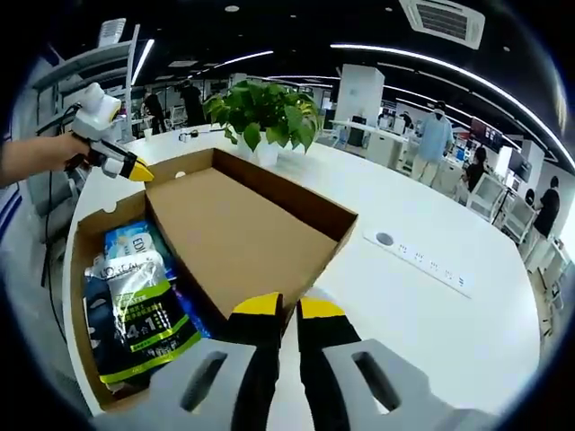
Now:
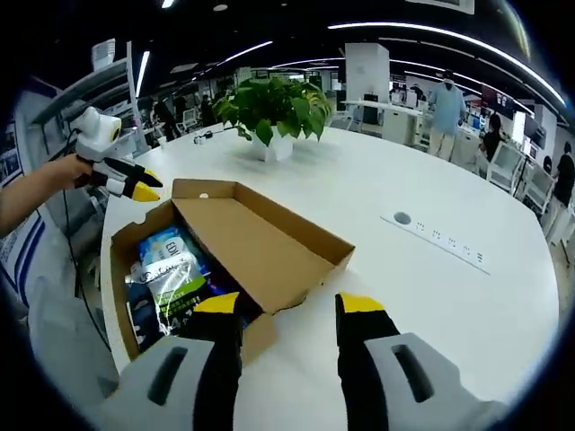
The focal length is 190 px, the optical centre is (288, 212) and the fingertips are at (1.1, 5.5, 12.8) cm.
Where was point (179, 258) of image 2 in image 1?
[144, 256]
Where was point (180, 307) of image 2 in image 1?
[139, 313]
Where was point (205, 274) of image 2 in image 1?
[170, 278]
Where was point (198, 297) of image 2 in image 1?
[160, 304]
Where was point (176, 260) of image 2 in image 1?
[141, 259]
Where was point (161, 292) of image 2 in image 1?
[121, 292]
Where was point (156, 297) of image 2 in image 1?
[115, 298]
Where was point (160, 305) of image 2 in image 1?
[119, 308]
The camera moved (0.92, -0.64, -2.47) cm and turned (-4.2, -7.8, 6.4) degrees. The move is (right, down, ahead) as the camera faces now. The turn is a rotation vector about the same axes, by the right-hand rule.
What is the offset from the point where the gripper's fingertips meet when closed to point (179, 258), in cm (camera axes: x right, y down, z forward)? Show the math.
Match in image 1: (144, 256)
Lens distortion: too large to triangulate
Depth by eye ~ 25.1 cm
Right of the camera ~ -16.8 cm
Down from the camera ~ 7.1 cm
Offset = (right, down, depth) - fingertips = (-16.8, 7.1, 25.1) - (1.1, 5.5, 12.8) = (-17.9, 1.6, 12.3) cm
Between the fingers? no
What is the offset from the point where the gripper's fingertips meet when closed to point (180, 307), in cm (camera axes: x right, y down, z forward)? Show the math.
Match in image 1: (139, 313)
Lens distortion: too large to triangulate
Depth by eye ~ 17.3 cm
Right of the camera ~ -12.5 cm
Down from the camera ~ 11.0 cm
Offset = (right, down, depth) - fingertips = (-12.5, 11.0, 17.3) - (1.1, 5.5, 12.8) = (-13.6, 5.5, 4.5) cm
Between the fingers? no
